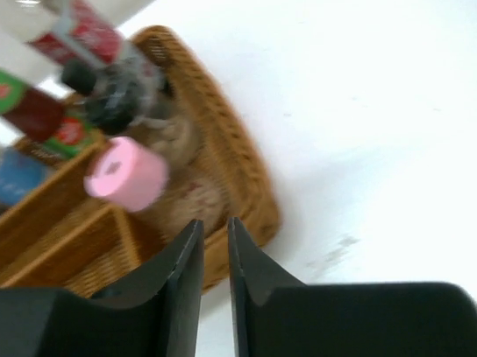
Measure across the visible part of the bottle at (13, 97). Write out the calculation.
True size: about 3.6 cm
Endpoints: (3, 116), (23, 82)
Size in pixels = sqrt((23 - 3)^2 + (116 - 82)^2) = 39 px
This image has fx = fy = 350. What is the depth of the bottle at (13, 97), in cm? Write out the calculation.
Distance = focal length * true size / size in pixels = 350 * 3.6 / 39 = 32.3 cm
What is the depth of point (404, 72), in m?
0.29
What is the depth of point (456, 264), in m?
0.22
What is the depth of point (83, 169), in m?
0.38
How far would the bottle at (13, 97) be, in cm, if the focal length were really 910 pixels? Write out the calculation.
Distance = focal length * true size / size in pixels = 910 * 3.6 / 39 = 84.0 cm
